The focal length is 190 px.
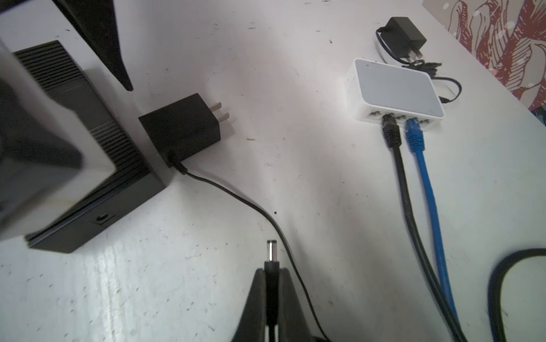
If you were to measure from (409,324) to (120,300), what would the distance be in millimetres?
198

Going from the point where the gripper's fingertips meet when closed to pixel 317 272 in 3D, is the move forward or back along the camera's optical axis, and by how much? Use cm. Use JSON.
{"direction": "forward", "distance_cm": 4.9}

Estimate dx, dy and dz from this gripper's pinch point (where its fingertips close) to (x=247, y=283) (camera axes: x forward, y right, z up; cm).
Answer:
(3.9, -1.6, -2.4)

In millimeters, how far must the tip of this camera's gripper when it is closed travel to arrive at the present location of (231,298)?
53

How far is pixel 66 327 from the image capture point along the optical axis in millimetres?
109

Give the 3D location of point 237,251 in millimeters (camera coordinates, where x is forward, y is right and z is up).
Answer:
(140, -25, -57)

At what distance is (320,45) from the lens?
0.851 ft

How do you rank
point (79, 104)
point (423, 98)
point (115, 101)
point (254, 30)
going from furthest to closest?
point (254, 30), point (423, 98), point (115, 101), point (79, 104)

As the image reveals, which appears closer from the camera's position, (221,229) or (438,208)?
(221,229)

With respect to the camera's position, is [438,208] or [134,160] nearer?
[134,160]

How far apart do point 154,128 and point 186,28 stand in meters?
0.15

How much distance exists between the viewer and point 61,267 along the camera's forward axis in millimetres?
119

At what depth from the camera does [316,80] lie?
23.0 centimetres

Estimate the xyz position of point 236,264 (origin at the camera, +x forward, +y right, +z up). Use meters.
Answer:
(0.136, -0.025, -0.064)

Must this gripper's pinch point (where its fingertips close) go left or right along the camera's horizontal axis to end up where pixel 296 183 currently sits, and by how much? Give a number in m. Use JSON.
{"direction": "right", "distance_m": 0.023}

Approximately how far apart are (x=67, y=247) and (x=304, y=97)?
0.22 meters

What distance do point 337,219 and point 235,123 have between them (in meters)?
0.12

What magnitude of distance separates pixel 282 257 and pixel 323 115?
14.1 centimetres

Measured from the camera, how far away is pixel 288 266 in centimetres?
14.2

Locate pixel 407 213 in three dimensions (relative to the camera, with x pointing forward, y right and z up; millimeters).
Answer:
(168, 119, -37)

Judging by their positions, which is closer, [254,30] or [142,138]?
[142,138]

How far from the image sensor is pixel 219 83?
20.1 centimetres

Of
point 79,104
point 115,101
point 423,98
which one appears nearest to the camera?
point 79,104

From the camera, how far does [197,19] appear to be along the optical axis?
23.5 centimetres

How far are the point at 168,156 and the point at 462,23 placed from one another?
1.784 feet

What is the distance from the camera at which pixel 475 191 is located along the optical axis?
0.670 ft

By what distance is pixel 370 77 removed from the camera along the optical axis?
0.704 ft
